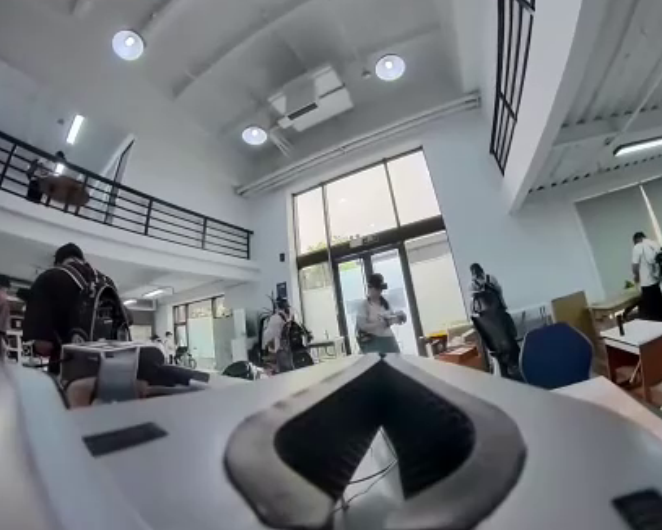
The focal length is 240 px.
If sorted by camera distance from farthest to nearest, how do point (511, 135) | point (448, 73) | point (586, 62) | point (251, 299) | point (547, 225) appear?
point (251, 299) > point (448, 73) > point (547, 225) > point (511, 135) > point (586, 62)

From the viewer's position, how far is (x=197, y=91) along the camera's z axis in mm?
4211

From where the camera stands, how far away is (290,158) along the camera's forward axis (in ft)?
17.87

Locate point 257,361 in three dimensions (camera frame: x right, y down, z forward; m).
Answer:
(-1.508, 1.951, 4.966)

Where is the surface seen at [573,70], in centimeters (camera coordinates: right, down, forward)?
(146.5, -120.8, 76.3)

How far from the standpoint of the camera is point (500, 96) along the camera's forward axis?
7.235 feet

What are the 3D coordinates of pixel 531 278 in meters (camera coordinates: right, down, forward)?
(3.057, 0.308, 3.030)

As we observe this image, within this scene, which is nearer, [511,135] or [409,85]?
[511,135]

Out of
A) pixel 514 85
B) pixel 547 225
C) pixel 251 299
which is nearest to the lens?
pixel 514 85

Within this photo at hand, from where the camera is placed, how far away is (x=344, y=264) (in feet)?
16.65

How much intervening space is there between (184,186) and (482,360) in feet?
19.97

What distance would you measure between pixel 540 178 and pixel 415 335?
3.38 metres

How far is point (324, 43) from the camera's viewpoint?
11.159 ft

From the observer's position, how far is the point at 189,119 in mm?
4854

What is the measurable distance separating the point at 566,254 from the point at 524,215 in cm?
95.3

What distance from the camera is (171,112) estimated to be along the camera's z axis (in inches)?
175.27

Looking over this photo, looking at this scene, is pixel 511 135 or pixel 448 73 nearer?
pixel 511 135

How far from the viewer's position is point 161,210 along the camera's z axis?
4295 millimetres

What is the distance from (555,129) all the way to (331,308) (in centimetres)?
464.8

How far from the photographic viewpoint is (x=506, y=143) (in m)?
2.69

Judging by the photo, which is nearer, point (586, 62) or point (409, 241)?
point (586, 62)

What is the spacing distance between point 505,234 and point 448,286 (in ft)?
4.43

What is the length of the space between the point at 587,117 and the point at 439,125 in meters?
3.06
